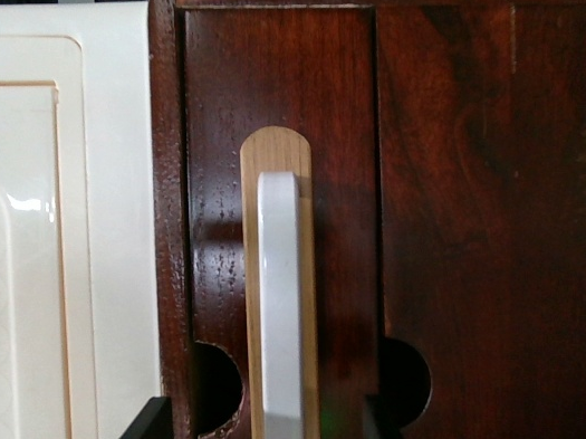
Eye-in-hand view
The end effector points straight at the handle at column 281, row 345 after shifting 0.8 cm right and 2.1 cm up.
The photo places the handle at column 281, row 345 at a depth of 15.3 cm.
